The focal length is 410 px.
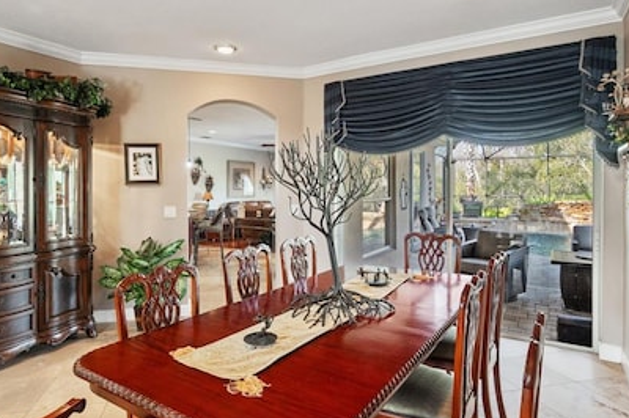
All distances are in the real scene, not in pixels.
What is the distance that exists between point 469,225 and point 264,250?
251 centimetres

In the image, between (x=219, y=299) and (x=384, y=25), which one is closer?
(x=384, y=25)

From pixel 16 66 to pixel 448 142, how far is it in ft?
12.7

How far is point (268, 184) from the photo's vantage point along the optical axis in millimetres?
12239

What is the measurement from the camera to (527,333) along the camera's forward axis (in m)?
3.81

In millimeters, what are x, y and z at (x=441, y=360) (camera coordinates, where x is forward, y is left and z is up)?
(2288, -661, -793)

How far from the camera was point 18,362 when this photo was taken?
3.16m

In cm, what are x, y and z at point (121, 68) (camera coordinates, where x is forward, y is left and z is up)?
(388, 189, 138)

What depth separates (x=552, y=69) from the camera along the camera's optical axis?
127 inches

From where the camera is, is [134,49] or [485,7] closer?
[485,7]

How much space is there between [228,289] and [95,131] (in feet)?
7.93

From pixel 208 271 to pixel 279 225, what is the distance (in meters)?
2.75

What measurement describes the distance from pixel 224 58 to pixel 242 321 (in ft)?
9.52

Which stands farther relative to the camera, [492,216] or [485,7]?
[492,216]

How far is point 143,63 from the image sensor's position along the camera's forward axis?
12.8 ft

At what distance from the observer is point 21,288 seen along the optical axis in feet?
10.0

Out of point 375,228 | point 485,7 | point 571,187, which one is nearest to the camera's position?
point 485,7

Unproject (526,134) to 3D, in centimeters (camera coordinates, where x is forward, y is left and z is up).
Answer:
(335, -167, 61)

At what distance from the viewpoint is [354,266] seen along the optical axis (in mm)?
4703

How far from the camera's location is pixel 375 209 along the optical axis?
4.92m

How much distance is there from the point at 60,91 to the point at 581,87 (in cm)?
403

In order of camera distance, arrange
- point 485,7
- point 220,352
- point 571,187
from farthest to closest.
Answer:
point 571,187 > point 485,7 > point 220,352

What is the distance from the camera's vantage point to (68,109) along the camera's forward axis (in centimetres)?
328
